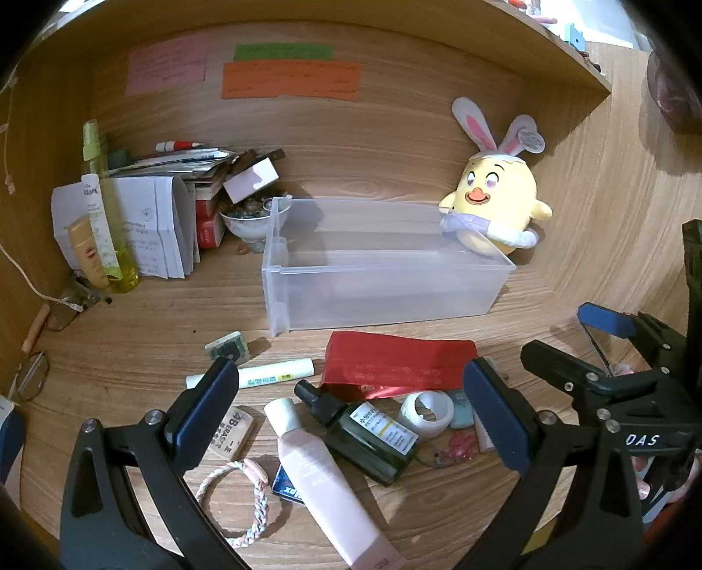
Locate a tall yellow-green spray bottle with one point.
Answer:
[99, 184]

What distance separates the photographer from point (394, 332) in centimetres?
26.9

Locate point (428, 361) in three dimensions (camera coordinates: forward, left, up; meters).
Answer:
(0.202, -0.062, -0.062)

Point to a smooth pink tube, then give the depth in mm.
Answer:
(325, 482), 130 mm

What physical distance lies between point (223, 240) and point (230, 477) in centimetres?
33.2

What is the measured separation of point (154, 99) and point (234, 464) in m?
0.49

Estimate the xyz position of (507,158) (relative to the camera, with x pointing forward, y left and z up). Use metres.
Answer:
(0.344, -0.252, 0.201)

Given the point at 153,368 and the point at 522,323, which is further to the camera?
the point at 522,323

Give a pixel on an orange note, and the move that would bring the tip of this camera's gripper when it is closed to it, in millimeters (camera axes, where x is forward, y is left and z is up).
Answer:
[291,80], offset (181, 88, 338)

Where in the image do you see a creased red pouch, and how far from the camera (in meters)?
(395,364), 0.199 meters

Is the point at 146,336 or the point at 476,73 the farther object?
the point at 476,73

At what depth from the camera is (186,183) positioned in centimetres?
26.1

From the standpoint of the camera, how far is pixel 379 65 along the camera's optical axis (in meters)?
0.32

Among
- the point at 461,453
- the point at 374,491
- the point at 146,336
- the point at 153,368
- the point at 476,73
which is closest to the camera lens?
the point at 374,491

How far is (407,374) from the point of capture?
191mm

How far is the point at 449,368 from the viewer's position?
19.5cm

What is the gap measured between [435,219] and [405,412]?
0.30m

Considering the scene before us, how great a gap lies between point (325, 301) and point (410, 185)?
0.32 metres

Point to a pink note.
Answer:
(168, 65)

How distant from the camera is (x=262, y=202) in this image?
34.6 cm

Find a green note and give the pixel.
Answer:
(283, 51)

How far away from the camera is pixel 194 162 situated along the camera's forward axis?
25.6 centimetres

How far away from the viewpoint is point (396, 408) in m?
0.20
